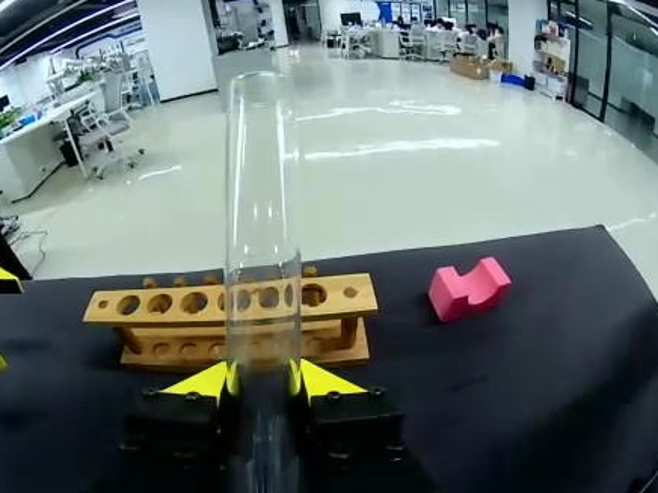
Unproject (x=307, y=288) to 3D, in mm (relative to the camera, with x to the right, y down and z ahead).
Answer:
(-16, 32, 237)

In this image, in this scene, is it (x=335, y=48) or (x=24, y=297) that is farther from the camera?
(x=335, y=48)

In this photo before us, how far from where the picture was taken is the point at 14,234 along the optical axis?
5.783 ft

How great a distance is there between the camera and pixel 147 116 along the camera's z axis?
3.776 metres

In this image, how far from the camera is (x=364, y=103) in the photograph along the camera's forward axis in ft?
11.353

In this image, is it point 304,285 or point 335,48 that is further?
point 335,48

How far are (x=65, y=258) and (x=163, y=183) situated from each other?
987 millimetres

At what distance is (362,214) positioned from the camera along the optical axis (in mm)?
1875

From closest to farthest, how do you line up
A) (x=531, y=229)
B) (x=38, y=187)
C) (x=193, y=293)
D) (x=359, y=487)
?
(x=359, y=487)
(x=193, y=293)
(x=531, y=229)
(x=38, y=187)

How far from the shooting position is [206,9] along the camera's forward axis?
3545 mm

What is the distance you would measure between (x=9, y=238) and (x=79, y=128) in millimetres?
1386

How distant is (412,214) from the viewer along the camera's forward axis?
1.875 metres

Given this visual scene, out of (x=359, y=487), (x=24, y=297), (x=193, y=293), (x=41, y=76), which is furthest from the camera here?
(x=41, y=76)

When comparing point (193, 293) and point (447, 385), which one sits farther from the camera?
point (447, 385)

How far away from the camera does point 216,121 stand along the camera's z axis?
3.264m

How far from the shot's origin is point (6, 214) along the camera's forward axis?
2.045 m

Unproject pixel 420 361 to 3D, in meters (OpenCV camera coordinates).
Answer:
(0.088, 0.105, 0.275)

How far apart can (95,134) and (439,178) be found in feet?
9.888

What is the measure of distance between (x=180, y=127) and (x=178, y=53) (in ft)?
5.596

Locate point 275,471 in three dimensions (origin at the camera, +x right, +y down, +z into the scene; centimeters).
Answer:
(-1.3, 6.5, 7.5)

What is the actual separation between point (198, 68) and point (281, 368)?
5.126 metres

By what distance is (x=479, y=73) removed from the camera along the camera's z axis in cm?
468.7

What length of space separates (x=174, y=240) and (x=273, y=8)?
5.854 m
